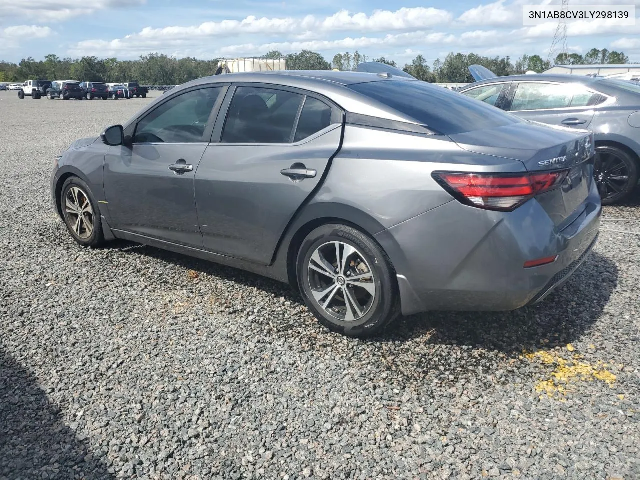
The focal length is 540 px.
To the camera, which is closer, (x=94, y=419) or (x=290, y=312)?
(x=94, y=419)

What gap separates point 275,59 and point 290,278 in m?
25.1

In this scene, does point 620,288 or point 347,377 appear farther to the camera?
point 620,288

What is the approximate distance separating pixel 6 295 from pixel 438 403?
347cm

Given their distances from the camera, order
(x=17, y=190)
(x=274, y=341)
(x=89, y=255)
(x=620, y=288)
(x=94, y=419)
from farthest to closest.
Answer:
1. (x=17, y=190)
2. (x=89, y=255)
3. (x=620, y=288)
4. (x=274, y=341)
5. (x=94, y=419)

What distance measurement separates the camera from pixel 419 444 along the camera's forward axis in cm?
254

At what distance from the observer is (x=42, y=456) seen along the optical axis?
2498mm

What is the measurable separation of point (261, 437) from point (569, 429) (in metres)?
1.47

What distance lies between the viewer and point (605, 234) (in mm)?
5523

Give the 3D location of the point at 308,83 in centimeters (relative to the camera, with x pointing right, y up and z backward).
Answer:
(-8, 106, -367)

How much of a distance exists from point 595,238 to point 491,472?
198 centimetres

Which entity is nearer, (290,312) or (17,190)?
(290,312)

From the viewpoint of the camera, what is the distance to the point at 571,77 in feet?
22.7

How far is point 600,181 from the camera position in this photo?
261 inches

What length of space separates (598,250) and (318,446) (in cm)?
366

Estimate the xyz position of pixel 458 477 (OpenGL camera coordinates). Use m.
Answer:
(0.59, -1.02, -2.33)

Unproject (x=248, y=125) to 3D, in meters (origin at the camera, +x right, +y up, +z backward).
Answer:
(-0.51, 0.81, -3.85)

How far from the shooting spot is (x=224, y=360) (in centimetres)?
329

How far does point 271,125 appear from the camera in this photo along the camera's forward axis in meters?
3.73

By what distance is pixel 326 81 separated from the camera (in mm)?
3643

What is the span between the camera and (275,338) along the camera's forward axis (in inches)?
140

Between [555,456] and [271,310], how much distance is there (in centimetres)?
213

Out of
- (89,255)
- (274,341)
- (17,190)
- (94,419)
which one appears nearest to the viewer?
(94,419)
